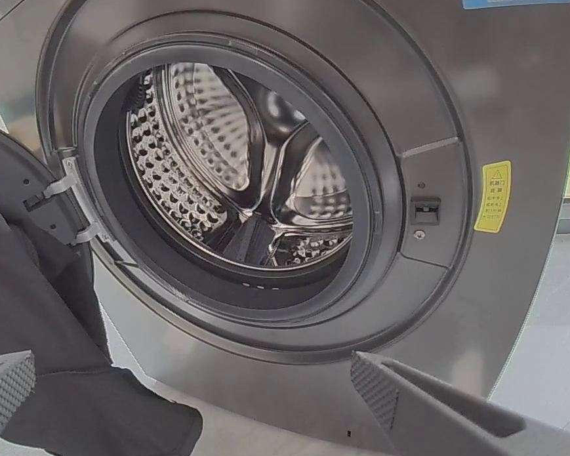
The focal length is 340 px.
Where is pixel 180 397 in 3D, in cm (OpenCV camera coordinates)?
(-19.5, 35.2, 64.3)

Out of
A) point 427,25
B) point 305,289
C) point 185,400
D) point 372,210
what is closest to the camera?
point 427,25

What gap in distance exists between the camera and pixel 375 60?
20.2 cm

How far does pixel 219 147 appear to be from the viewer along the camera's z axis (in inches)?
23.69

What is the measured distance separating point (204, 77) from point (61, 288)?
1.327 ft

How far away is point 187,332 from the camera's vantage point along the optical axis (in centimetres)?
47.0

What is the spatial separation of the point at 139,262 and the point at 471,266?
365mm

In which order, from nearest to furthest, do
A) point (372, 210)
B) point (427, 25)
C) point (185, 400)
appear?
point (427, 25), point (372, 210), point (185, 400)

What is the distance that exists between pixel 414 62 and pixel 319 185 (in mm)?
419

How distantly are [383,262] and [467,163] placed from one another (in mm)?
110

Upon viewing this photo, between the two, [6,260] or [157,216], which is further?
[157,216]

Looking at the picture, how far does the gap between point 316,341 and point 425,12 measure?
33.1 centimetres

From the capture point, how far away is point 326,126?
0.774ft

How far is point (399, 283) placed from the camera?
305mm

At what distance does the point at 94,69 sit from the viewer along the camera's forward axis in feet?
0.860

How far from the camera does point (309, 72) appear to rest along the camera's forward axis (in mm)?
221

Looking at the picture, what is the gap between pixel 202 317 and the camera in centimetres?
44.3

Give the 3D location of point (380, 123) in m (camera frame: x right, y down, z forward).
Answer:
(0.067, -0.069, 0.231)

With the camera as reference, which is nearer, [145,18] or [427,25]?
[427,25]

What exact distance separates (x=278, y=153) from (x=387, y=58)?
39.3 cm

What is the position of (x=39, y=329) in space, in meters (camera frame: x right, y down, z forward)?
(-0.181, 0.085, 0.213)

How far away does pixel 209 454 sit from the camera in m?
0.545

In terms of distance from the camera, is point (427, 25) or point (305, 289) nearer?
point (427, 25)
